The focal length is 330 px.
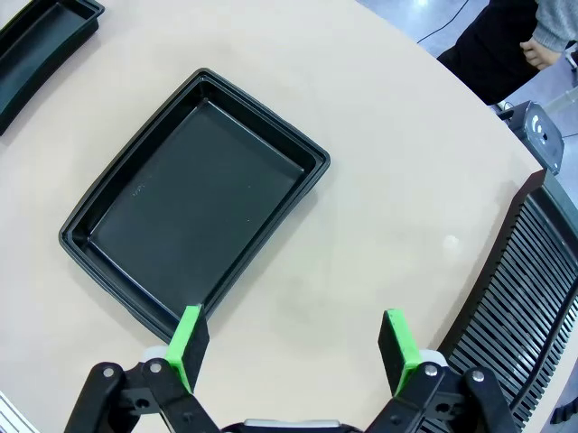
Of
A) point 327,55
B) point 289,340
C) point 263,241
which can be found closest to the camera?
point 263,241

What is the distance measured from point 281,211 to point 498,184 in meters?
0.260

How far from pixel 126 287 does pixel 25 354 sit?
142 millimetres

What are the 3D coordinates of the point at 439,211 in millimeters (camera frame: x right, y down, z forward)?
(149, -13, 296)

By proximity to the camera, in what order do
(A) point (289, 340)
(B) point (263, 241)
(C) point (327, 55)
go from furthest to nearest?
(C) point (327, 55) → (A) point (289, 340) → (B) point (263, 241)

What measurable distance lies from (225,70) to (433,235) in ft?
0.841

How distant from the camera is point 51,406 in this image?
0.678ft

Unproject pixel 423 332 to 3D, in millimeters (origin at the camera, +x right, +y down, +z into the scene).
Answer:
(126, 102, 275)

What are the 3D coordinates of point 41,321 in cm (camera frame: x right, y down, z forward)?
(-22.3, 8.8, 22.0)

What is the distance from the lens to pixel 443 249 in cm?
29.1

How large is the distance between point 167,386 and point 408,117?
317 millimetres

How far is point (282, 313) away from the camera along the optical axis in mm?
258

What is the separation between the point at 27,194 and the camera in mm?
235

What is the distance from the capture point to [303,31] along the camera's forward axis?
305 millimetres

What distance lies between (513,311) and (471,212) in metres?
0.117

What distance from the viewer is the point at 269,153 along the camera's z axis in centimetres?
27.6

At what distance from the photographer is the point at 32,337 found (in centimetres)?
21.6

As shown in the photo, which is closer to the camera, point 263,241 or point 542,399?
point 263,241

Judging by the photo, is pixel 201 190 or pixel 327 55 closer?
pixel 201 190

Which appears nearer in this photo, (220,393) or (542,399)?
(220,393)

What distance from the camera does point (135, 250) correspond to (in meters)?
0.246

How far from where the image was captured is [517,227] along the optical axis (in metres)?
0.286

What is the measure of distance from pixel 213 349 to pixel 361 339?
127 millimetres
